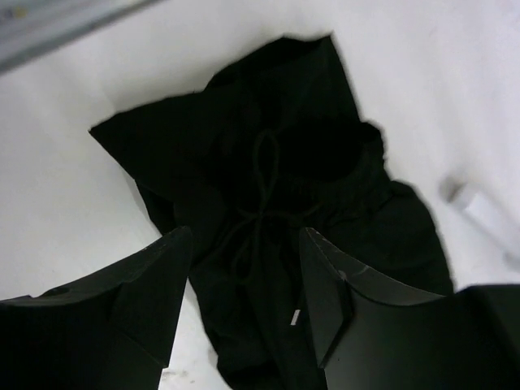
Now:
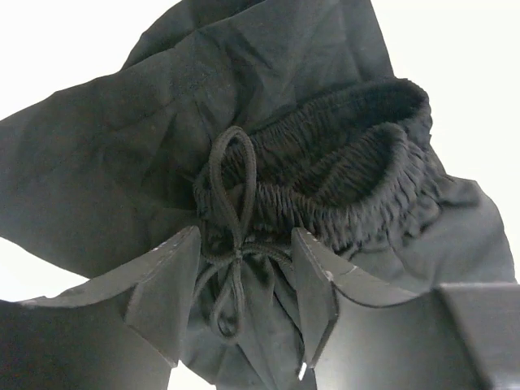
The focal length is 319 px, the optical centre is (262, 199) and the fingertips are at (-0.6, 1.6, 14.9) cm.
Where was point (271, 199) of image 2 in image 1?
[288, 177]
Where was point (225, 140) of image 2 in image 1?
[261, 137]
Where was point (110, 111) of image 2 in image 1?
[190, 114]
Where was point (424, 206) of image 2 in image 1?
[381, 193]
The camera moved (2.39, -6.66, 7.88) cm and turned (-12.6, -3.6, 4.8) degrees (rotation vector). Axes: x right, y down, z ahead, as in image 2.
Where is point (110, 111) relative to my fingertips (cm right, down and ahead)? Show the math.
Same point in image 1: (190, 114)
Lens distortion: small
Without the rotation = (190, 114) rotated by (12.6, 3.6, -4.8) degrees = (195, 41)
Shift in x = 195 - 110 = 85 px
Pixels from centre = 195 - 262 = -67 px
Depth = (focal length * move right - pixels from centre * move ahead) / shift = (319 * 2.39 - (-67) * 7.88) / 85 = (762.41 - (-527.96)) / 85 = 1290.37 / 85 = 15.2 cm
Right of the camera = (x - centre x) * depth / focal length = (110 - 262) * 15.2 / 319 = -7.2 cm
Down from the camera = (y - centre y) * depth / focal length = (111 - 199) * 15.2 / 319 = -4.2 cm
Offset = (right, down, depth) - fingertips = (-7.2, -4.2, 15.2) - (-0.6, 1.6, 14.9) = (-6.6, -5.8, 0.3) cm
Between the fingers? no
